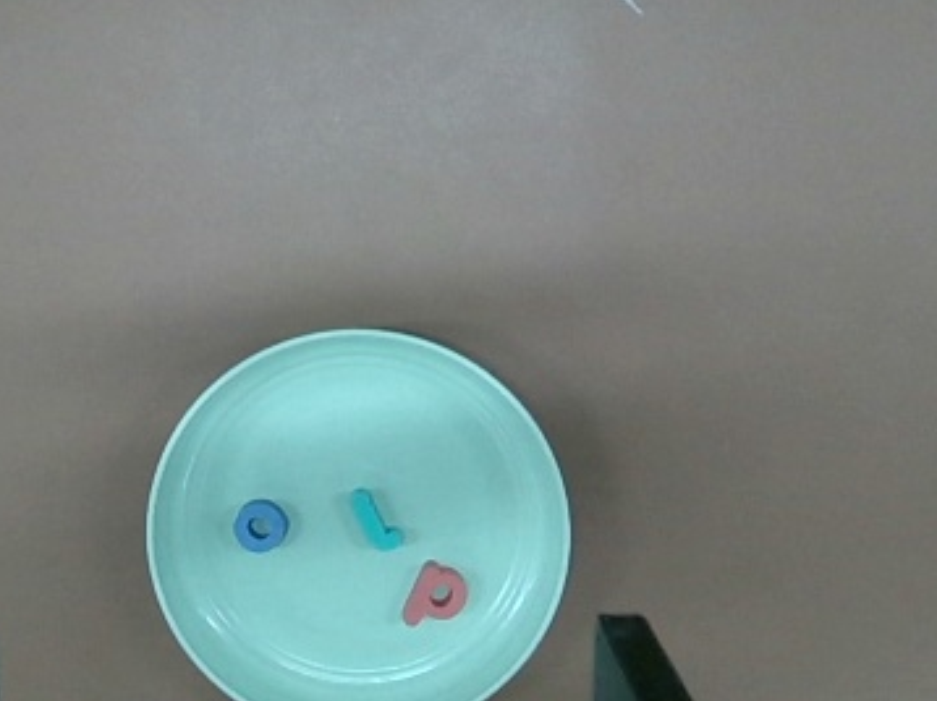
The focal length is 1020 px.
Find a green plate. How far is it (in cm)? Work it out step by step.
Location: (344, 634)
Endpoints: (147, 534), (569, 534)
Span in pixels = 569 - 147 = 422 px
True span ≈ 19.8 cm
Distance from the camera = focal length · true span / span in pixels = 1020 · 19.8 / 422 = 47.9 cm
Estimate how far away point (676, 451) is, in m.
0.49
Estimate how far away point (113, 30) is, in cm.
48.2
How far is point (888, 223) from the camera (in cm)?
47.7
